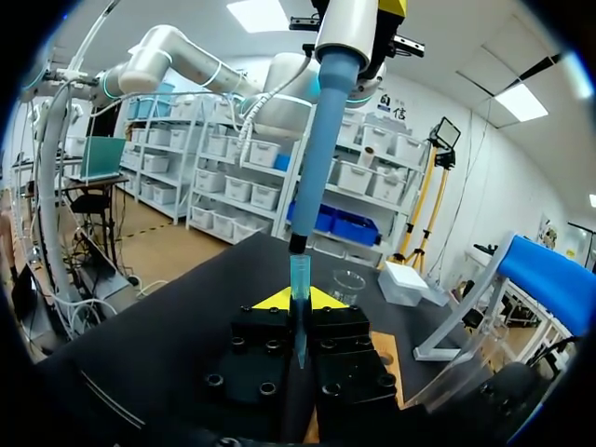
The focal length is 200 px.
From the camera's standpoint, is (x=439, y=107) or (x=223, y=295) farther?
(x=439, y=107)

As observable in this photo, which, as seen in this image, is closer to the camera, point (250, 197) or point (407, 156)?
point (407, 156)

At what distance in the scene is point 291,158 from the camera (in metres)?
1.781

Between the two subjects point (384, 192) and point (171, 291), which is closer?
point (171, 291)

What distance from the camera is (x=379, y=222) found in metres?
2.195

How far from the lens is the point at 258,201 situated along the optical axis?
6.550 ft

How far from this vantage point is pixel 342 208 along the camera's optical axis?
89.74 inches

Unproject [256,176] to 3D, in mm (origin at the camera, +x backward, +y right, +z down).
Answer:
(-2349, -560, -513)

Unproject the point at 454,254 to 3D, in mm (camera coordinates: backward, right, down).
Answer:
(-2004, 2042, 491)

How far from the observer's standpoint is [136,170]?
2.442 m

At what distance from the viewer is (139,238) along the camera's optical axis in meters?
1.586

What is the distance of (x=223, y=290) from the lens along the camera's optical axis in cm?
33.9

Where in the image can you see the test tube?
(299, 329)

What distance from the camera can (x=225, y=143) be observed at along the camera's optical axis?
6.431 feet

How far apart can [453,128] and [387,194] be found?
2.964ft

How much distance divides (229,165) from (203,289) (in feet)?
7.808

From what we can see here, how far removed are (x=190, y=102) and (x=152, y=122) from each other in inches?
50.76

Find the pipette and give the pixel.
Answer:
(329, 121)

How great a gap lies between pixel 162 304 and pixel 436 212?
209.9cm
